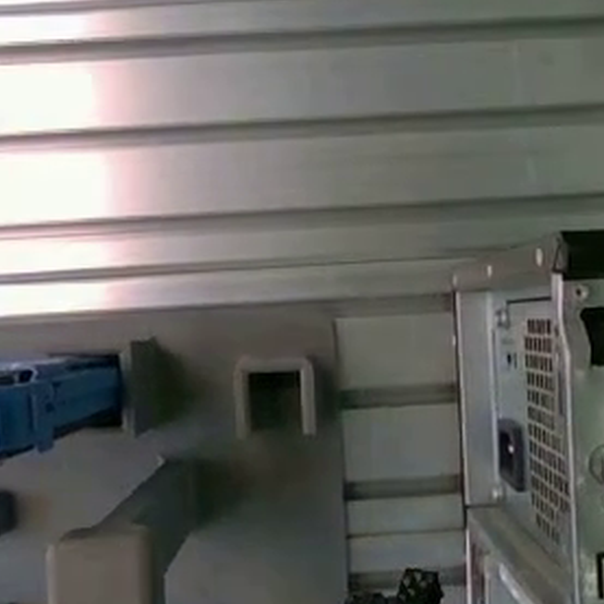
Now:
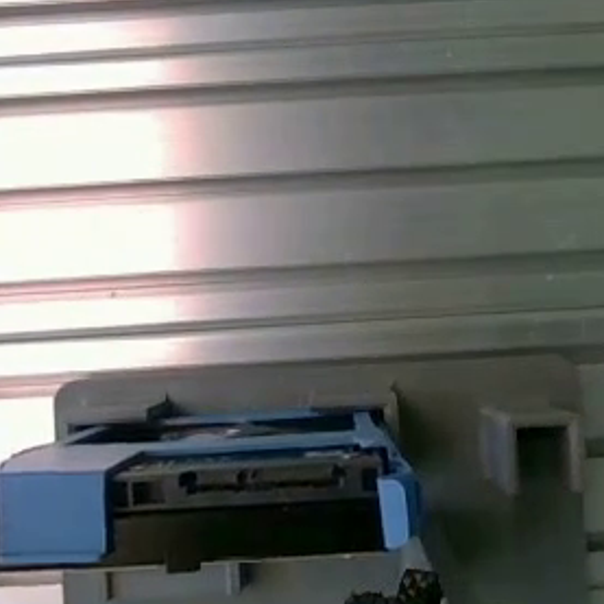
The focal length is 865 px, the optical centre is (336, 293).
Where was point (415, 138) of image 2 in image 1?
[182, 97]
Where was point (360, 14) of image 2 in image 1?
out of view
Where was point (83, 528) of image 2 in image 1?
out of view
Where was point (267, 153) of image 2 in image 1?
[38, 112]
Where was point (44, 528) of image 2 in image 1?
out of view
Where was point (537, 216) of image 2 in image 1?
[301, 174]
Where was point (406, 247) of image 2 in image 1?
[173, 203]
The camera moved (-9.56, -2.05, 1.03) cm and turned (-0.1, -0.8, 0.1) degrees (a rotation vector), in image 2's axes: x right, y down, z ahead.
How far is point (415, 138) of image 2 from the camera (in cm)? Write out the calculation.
Same point in image 1: (182, 97)
Lens distortion: small
With the camera's turn undone = (182, 97) rotated by (0.1, 0.8, -0.1) degrees = (194, 96)
Shift in x = 194 − 415 = -221 px
Pixels from centre = 194 − 336 = -142 px
Depth = (focal length × move right − pixels from centre × move ahead) ÷ shift = (865 × (-9.56) − (-142) × 1.03) ÷ (-221) = (-8269.4 − (-146.26)) ÷ (-221) = -8123.14 ÷ (-221) = 36.8 cm
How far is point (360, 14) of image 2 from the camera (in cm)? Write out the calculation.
Same point in image 1: out of view, so can't triangulate
Depth ≈ 36.9 cm
